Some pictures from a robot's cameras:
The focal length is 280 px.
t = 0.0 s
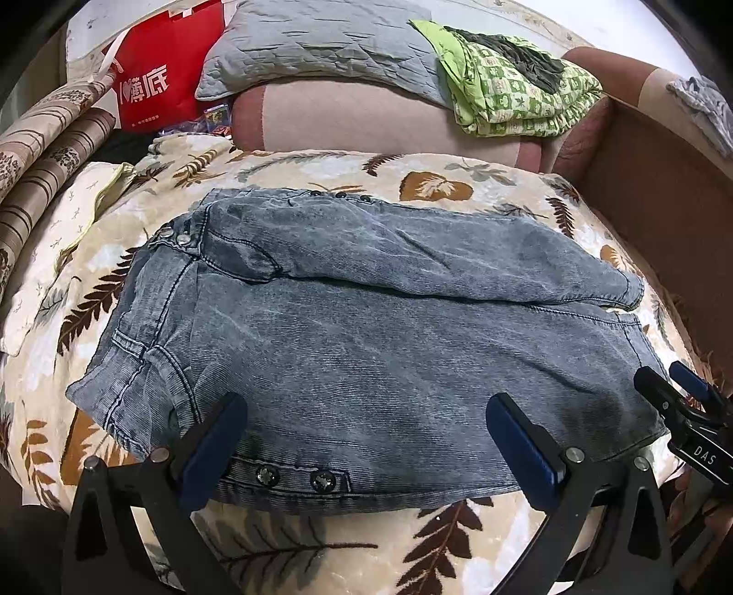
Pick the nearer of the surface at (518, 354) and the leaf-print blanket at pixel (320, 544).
Pretty sure it's the leaf-print blanket at pixel (320, 544).
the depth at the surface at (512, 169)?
Close to 55.2 cm.
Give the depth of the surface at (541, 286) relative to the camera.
Roughly 23.2 cm.
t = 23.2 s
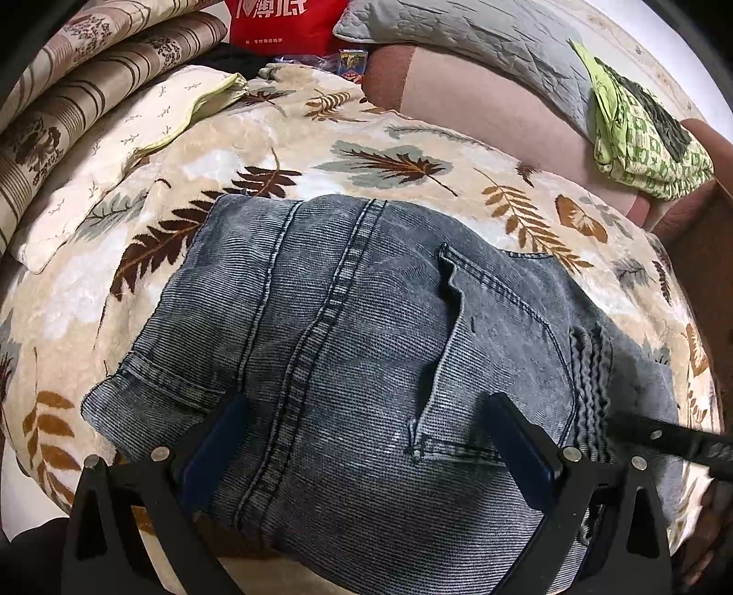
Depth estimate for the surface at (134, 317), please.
Approximately 11.9 cm.
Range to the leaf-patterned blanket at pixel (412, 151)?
Estimated at 30.9 cm.
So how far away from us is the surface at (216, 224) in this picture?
The camera is 14.5 cm from the surface at (216, 224).
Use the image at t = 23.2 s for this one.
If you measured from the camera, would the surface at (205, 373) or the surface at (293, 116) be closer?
Closer: the surface at (205, 373)
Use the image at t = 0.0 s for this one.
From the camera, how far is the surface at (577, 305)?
It's about 25.1 cm away.
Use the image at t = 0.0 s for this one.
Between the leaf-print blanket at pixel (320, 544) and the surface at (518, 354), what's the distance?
roughly 20.9 cm
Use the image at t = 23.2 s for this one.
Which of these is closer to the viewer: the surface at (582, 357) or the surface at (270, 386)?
Should be the surface at (270, 386).
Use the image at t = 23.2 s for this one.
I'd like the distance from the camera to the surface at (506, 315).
14.8 cm or so.
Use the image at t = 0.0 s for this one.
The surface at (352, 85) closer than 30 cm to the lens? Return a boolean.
False
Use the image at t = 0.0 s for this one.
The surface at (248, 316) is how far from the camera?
Estimated at 20.9 cm.
